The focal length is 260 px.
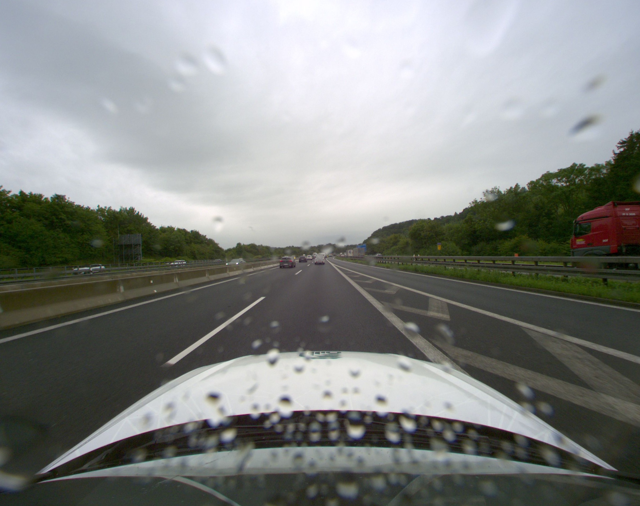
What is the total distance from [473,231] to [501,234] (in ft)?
28.9

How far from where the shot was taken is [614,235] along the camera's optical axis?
14081 millimetres

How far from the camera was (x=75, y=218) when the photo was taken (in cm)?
4872

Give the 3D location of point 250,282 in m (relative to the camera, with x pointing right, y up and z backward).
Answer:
(-4.15, -1.75, -15.25)

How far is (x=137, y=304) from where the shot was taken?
27.9ft

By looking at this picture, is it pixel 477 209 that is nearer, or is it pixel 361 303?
pixel 361 303

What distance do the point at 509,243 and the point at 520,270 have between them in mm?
49168

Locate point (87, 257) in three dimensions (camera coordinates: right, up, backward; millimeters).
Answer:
(-45298, -881, -49636)

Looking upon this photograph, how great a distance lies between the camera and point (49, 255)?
136 ft

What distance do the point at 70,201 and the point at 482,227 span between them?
87057 mm

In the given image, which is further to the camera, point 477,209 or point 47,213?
point 477,209

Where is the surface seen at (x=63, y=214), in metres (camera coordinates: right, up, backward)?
(-46.72, 6.86, -46.28)

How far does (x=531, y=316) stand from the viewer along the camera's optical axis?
243 inches

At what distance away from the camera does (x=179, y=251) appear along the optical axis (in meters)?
79.1

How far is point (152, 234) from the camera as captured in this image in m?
67.0

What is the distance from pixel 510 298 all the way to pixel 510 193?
61808mm

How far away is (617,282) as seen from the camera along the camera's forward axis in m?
8.35

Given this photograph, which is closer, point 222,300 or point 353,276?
point 222,300

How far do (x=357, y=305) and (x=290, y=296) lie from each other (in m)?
3.08

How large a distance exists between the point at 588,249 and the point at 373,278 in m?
12.6

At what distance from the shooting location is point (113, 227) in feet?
196

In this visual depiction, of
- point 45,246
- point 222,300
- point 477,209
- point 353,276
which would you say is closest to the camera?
point 222,300

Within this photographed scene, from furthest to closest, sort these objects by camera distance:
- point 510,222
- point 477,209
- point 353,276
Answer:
1. point 477,209
2. point 510,222
3. point 353,276
